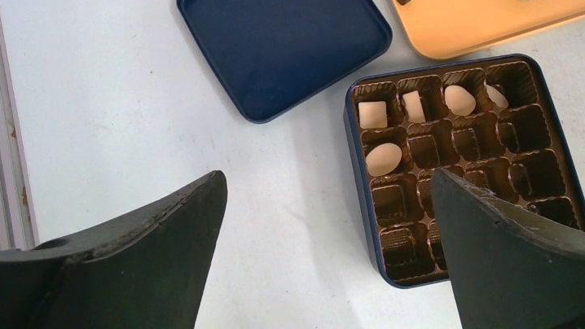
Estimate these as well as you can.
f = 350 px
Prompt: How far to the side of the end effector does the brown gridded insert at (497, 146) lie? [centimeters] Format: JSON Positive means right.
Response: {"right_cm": 15.6}

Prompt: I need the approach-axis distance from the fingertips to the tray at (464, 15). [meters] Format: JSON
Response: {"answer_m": 0.273}

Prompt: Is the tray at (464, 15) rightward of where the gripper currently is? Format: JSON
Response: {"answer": true}

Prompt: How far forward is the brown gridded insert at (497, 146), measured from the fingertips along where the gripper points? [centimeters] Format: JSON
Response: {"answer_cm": 11.7}

